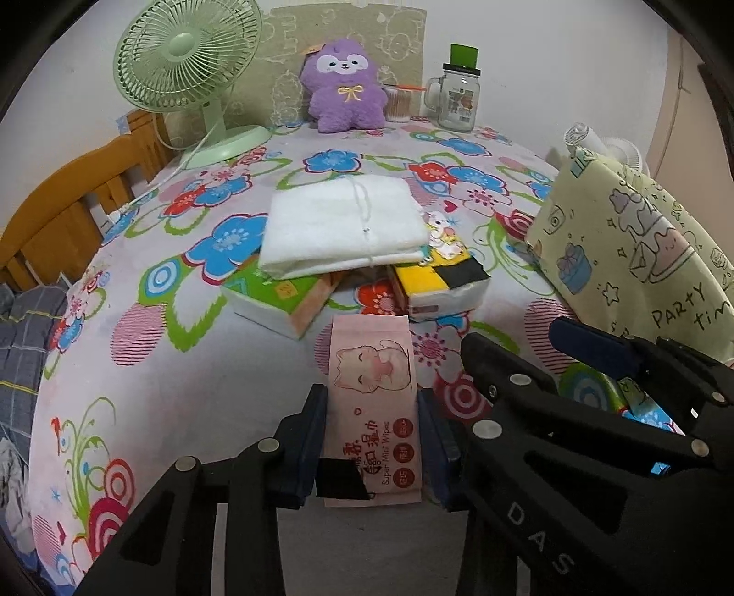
### What depth would a depth sensor at the camera report for the point at <304, 270>? Tell me briefly.
Roughly 141 mm.

### The folded white cloth at <344, 227> from the point at <304, 270>, distance? Tell me briefly.
~30 mm

### From the camera's point of view, is the green tissue pack at <280, 298> or the purple plush toy at <344, 87> farther away? Tell me briefly.
My answer is the purple plush toy.

### What is the depth value of the folded white cloth at <344, 227>? Tell me briefly.
139 mm.

### Find the depth of the cotton-swab holder at <398, 103>. Tell me briefly.
Roughly 427 mm from the viewpoint.

### Can you tell if the yellow-and-black tissue pack at <441, 280> is closer to the camera than the point at <331, 148>? Yes or no?
yes

### camera to the point at <491, 502> distance pls
Tell me briefly.
It's 51 mm away.

